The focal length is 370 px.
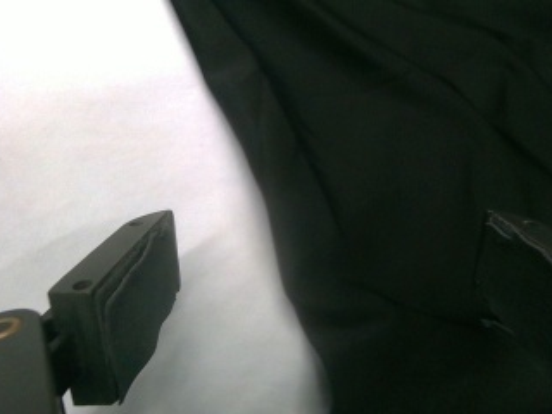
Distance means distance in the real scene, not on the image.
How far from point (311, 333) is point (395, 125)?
3.53 inches

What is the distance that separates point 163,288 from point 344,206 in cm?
6.1

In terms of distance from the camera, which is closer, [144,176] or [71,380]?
[71,380]

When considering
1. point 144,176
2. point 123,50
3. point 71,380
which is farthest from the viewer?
point 123,50

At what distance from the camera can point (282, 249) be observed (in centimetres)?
11.1

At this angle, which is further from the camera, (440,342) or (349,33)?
(349,33)

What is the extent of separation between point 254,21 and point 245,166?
0.229 ft

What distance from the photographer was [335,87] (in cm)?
15.1

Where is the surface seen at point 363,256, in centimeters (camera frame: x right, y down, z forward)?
(2.6, 1.5, 11.1)

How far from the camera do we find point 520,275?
2.97 inches

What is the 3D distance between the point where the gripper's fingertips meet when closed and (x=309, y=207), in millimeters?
8

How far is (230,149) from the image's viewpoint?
13.4 cm

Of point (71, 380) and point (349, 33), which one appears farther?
point (349, 33)

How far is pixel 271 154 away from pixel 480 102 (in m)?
0.110

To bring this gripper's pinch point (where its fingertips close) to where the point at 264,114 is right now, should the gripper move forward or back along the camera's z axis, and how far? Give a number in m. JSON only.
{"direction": "forward", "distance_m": 0.020}

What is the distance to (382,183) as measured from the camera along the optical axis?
0.423ft

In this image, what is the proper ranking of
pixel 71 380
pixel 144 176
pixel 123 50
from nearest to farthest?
pixel 71 380 < pixel 144 176 < pixel 123 50

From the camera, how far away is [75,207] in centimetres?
11.6

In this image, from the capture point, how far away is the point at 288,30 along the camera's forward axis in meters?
0.160

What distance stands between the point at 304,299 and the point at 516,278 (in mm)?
52

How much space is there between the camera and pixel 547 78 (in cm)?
18.4

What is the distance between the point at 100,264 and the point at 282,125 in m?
0.083

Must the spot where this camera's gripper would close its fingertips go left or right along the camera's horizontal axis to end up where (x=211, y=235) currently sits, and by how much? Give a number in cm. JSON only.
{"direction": "left", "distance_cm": 3.4}

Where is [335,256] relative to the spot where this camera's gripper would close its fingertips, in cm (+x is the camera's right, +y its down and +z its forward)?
(0.3, 0.8, -0.4)

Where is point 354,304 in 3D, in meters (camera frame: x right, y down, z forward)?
(0.022, 0.027, 0.102)

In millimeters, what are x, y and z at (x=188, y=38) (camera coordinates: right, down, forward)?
(-35, -68, 152)

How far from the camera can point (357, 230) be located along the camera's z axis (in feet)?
0.380
